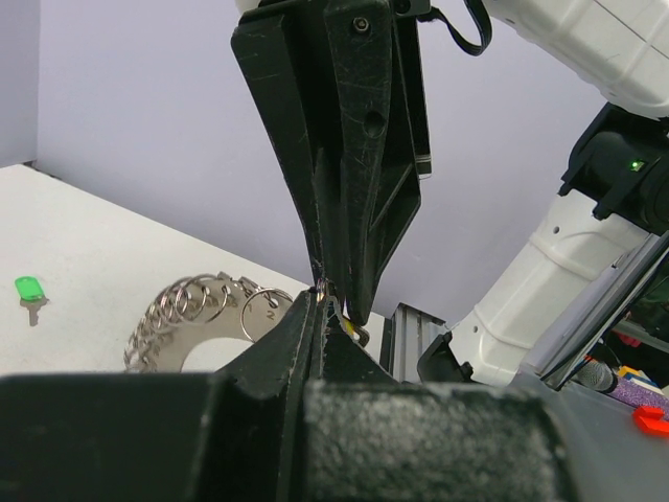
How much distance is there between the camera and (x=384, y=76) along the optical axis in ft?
0.483

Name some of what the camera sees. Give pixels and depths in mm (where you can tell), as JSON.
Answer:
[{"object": "green key", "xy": [28, 290], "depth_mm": 481}, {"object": "keyring", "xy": [193, 312]}]

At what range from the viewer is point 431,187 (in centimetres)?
66.2

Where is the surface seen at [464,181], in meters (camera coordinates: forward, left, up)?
(0.648, -0.209, 0.117)

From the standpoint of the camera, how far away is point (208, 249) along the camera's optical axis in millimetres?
701

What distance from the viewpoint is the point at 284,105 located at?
0.527 feet

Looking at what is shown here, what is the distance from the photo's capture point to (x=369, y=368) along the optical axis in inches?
3.22

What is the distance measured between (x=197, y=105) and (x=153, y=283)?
307mm

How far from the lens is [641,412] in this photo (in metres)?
0.716

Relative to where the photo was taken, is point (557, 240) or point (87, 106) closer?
point (557, 240)

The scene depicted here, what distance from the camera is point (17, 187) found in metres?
0.651

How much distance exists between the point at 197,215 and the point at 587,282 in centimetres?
62.9

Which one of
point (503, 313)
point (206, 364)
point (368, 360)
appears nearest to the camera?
point (368, 360)

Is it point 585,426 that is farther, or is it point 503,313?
point 585,426

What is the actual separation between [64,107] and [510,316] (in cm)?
79.0

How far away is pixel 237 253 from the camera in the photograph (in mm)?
777

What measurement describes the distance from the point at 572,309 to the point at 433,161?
1.162 ft

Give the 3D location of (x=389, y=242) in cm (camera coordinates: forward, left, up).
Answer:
(19.7, -2.7, 0.6)
